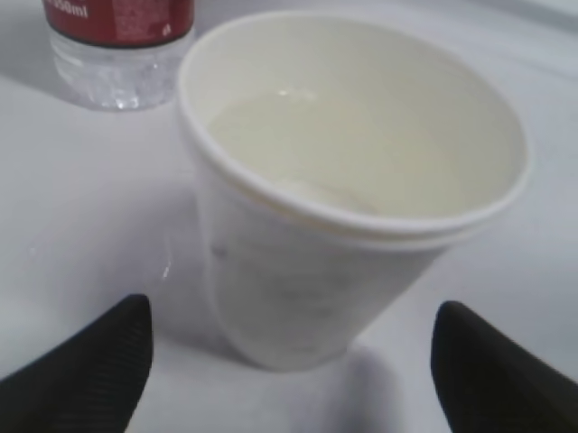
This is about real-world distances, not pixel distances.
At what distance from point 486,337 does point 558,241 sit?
124 millimetres

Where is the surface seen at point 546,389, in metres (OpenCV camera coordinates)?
(0.045, 0.033, 0.078)

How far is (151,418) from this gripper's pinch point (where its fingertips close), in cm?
4.6

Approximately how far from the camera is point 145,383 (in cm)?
11.4

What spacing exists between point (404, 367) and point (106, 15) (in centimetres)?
17.5

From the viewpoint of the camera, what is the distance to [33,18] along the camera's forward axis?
25.7cm

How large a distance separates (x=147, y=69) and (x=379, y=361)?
15.7cm

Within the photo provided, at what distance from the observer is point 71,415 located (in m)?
0.08

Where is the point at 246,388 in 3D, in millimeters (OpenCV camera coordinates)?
(-13, 54, 130)

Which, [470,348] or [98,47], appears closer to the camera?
[470,348]

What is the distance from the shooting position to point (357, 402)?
132 millimetres

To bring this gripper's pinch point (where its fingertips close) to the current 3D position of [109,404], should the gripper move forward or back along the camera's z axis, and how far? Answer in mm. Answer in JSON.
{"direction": "back", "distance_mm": 25}

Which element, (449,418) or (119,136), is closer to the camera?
(449,418)

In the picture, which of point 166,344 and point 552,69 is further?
point 552,69

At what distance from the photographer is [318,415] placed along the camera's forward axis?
12.8 cm

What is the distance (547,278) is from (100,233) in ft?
0.56

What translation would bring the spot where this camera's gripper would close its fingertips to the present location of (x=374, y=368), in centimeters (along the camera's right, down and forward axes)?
(2.4, 1.7, 2.0)

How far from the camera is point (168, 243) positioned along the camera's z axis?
0.16m

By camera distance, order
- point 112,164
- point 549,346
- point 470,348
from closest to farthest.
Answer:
point 470,348 < point 549,346 < point 112,164

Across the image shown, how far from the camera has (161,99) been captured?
0.715 feet

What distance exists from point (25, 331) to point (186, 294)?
0.05 meters

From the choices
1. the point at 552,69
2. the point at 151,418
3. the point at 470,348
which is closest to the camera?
the point at 470,348

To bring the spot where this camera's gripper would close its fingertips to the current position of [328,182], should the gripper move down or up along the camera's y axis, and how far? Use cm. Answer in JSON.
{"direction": "up", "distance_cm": 4.3}

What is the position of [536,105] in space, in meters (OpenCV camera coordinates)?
(0.153, -0.059, 0.276)

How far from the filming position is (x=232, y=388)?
0.425ft

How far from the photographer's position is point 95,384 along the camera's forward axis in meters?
0.09

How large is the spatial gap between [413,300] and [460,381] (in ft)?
0.19
